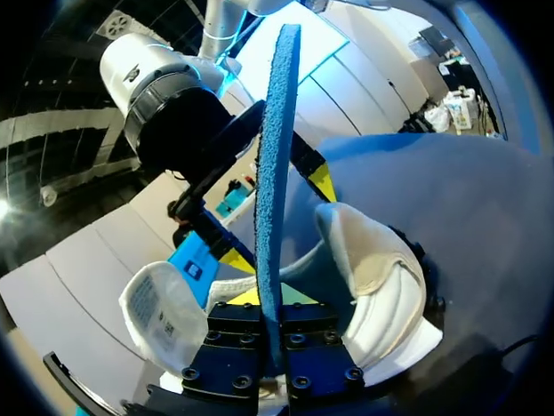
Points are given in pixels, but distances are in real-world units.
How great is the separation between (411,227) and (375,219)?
62mm

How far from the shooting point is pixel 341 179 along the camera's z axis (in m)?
0.416

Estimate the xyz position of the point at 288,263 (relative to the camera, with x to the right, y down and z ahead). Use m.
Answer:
(0.020, 0.095, 0.311)

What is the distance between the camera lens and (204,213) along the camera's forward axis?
16.2cm

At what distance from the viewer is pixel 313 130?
2.031 meters

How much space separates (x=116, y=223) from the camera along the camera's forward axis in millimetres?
1696

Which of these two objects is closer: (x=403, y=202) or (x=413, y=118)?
(x=403, y=202)

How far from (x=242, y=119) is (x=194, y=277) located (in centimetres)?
46.4

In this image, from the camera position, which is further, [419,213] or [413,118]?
[413,118]

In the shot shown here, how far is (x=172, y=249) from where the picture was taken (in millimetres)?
2281

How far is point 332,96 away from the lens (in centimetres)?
180.4

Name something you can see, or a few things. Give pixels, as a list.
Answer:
- insole [273, 154]
- shoe [386, 270]

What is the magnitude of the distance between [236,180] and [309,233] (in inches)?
70.88

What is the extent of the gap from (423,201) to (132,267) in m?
2.358

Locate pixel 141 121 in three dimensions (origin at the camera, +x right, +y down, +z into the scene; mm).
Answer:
(-79, -52, 80)

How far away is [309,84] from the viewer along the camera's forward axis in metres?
1.766

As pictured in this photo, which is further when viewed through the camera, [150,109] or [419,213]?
[419,213]

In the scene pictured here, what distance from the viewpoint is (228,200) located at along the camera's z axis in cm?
191.4
